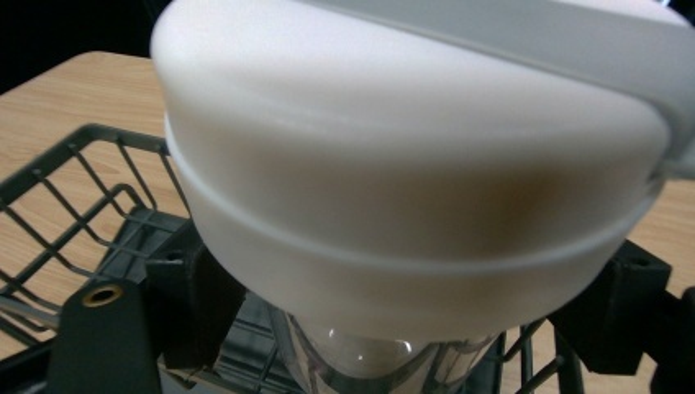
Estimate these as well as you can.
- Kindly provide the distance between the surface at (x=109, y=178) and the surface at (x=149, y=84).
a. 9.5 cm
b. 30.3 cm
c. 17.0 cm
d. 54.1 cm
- c
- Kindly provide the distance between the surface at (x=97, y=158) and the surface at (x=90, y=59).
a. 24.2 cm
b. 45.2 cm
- a
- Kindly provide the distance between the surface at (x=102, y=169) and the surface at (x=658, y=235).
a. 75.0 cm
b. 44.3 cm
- b
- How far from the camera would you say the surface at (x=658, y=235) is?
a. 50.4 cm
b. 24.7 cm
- b
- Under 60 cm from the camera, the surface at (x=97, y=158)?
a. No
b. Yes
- b
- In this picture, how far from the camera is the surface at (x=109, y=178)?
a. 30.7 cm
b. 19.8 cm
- a
